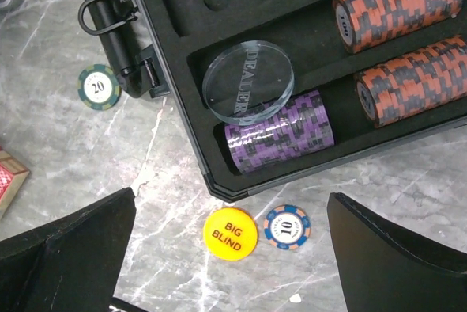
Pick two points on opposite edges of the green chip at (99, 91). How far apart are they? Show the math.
True size ≈ 4.0 cm
Edges: (88, 66), (107, 108)
Size in pixels = sqrt((107 - 88)^2 + (108 - 66)^2) = 46 px
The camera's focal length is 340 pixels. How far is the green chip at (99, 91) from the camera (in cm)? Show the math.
Distance from the camera = focal length * true size / size in pixels = 340 * 4.0 / 46 = 29.6 cm
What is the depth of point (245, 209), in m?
0.305
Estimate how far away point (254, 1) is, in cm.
23.4
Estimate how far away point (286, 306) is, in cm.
31.4
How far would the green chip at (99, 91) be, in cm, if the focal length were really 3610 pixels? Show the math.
Distance from the camera = focal length * true size / size in pixels = 3610 * 4.0 / 46 = 313.9 cm
